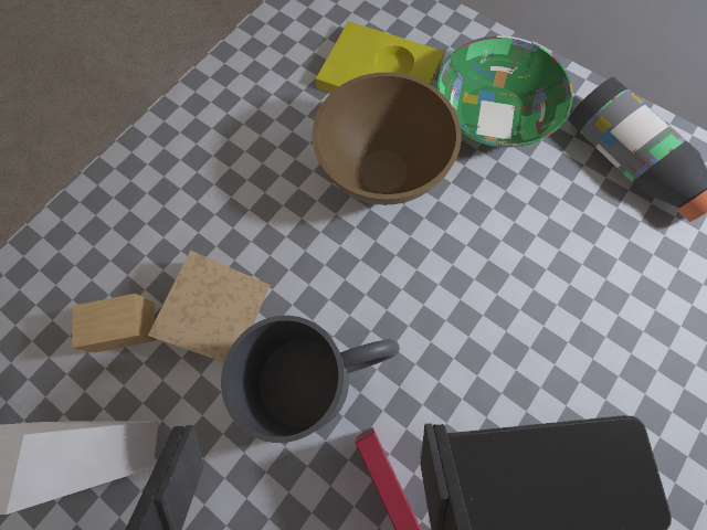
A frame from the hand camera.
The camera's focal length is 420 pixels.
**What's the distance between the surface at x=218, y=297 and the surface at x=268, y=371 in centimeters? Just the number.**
6.7

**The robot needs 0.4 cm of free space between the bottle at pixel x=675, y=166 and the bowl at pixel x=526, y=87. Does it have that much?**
Yes.

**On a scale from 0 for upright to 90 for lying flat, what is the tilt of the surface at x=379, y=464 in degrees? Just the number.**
90

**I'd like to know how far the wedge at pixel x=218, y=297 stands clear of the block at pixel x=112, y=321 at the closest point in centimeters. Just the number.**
0.9

